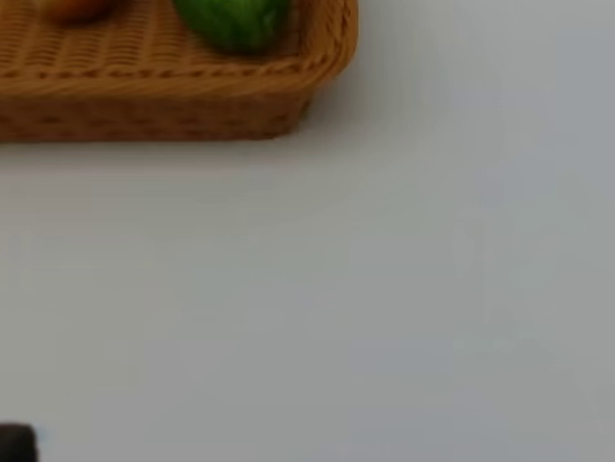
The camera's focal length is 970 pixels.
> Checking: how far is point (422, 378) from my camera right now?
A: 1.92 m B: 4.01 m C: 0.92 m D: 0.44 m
D
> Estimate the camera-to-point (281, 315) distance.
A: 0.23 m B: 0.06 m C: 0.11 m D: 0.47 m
D
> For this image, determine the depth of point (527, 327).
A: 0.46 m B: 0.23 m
A
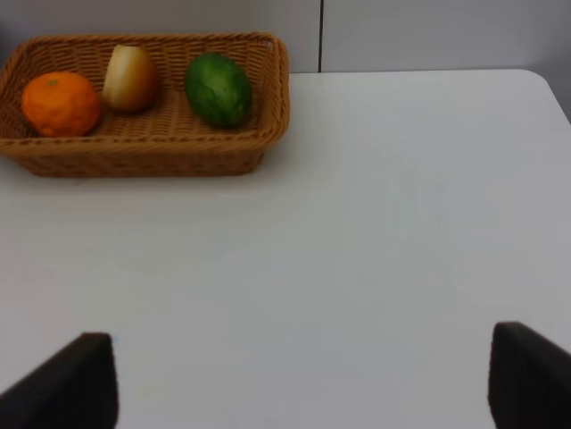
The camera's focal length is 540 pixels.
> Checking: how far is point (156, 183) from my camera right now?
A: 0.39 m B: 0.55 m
B
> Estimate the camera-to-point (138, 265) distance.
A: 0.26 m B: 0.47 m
B
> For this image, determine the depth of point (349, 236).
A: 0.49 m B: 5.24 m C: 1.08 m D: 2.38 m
A
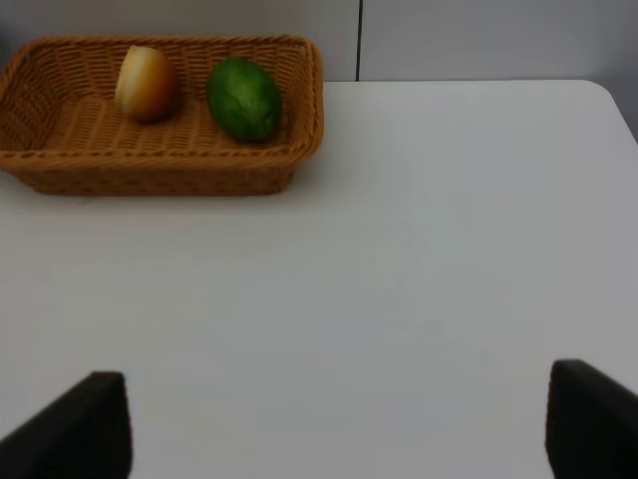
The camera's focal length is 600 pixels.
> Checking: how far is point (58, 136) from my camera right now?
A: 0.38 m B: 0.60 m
B
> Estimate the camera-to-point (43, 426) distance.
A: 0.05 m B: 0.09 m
B
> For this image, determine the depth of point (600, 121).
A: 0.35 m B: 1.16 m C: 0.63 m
C
